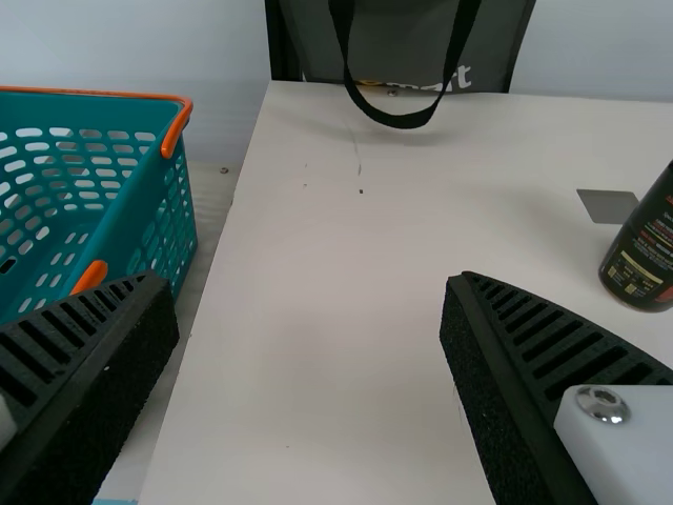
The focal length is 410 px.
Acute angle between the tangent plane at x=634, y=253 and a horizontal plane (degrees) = 88°
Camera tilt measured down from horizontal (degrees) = 49°
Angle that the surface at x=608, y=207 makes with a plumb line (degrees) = 90°
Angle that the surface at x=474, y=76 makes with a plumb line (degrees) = 13°
